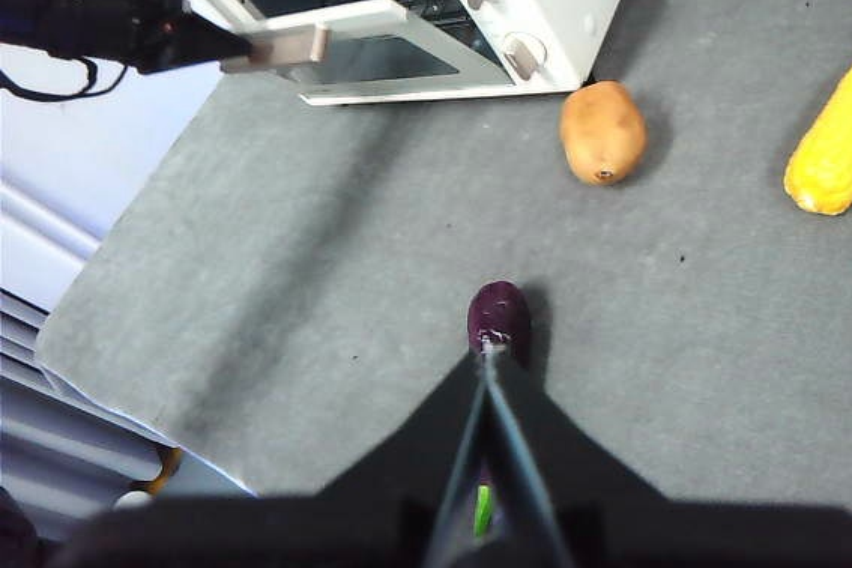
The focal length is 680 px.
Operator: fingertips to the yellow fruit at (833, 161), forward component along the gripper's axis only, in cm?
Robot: 27.7
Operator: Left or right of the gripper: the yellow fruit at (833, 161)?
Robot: right
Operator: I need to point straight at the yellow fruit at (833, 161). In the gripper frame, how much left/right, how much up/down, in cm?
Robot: 20.3 right; 3.4 down
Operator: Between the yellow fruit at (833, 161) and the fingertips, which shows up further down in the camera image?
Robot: the fingertips
